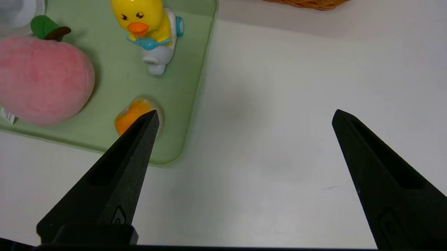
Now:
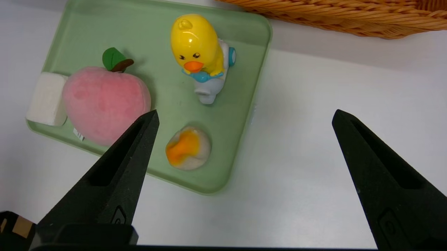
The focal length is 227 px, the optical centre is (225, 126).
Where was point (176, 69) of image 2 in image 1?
[120, 39]
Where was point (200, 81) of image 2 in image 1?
[147, 48]
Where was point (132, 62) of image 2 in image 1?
[69, 30]
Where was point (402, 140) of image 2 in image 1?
[337, 99]
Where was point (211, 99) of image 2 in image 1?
[160, 70]
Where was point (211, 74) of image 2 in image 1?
[158, 41]
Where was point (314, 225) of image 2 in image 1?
[267, 182]
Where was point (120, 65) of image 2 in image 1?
[55, 33]
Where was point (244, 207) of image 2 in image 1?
[201, 174]
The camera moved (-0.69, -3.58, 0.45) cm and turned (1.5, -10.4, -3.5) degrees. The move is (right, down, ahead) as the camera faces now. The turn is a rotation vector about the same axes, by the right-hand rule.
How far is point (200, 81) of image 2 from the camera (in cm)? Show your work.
In image 1: (147, 48)
Lens distortion: small
Corrected for the turn = (147, 48) rotated by (-1.5, 10.4, 3.5) degrees = (196, 55)
Shift in y = 55 − 81 = -26 px
Pixels from centre = 55 − 126 = -71 px
Depth = (focal length × move down − pixels from centre × move ahead) / shift = (227 × (-3.58) − (-71) × 0.45) / (-26) = (-812.66 − (-31.95)) / (-26) = -780.71 / (-26) = 30.0 cm
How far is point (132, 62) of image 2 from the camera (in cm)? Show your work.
In image 1: (69, 30)
Lens distortion: small
Corrected for the turn = (69, 30) rotated by (-1.5, 10.4, 3.5) degrees = (130, 38)
Shift in y = 38 − 62 = -24 px
Pixels from centre = 38 − 126 = -88 px
Depth = (focal length × move down − pixels from centre × move ahead) / shift = (227 × (-3.58) − (-88) × 0.45) / (-24) = (-812.66 − (-39.6)) / (-24) = -773.06 / (-24) = 32.2 cm
